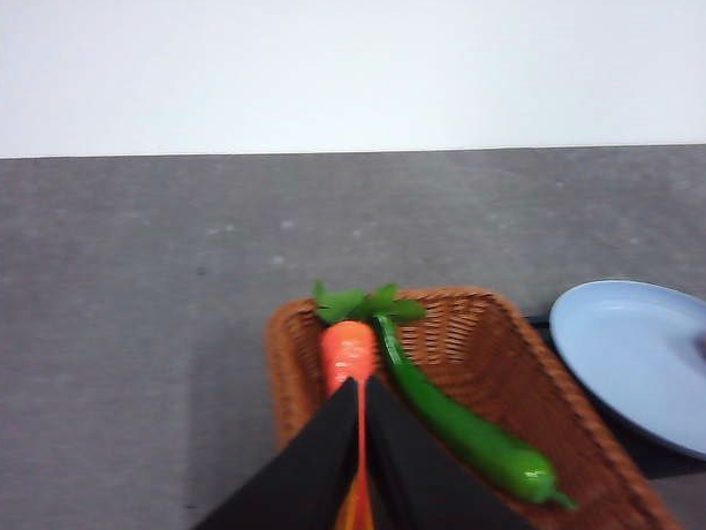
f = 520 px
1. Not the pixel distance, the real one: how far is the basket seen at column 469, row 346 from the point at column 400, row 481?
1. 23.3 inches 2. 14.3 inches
2.
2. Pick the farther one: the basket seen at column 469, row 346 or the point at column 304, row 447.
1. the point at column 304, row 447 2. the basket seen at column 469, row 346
2.
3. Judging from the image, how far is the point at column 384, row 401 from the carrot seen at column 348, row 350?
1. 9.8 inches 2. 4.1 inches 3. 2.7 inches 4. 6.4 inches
1.
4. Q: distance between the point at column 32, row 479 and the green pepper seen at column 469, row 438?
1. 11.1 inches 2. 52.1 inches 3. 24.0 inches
1.
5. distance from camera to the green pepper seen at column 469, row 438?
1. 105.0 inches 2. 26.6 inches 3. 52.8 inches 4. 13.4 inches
4.
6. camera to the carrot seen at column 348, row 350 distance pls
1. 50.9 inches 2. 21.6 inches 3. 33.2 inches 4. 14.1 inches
4.
